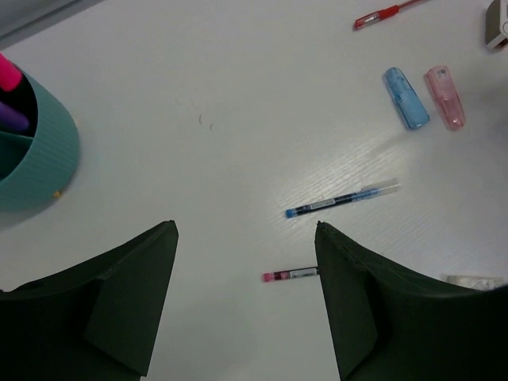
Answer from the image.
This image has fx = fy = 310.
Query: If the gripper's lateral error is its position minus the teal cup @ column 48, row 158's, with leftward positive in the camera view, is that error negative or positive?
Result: negative
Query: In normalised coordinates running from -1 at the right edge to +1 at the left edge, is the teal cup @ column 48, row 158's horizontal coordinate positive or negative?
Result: positive
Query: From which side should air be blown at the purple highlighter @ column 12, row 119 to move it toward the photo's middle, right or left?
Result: left
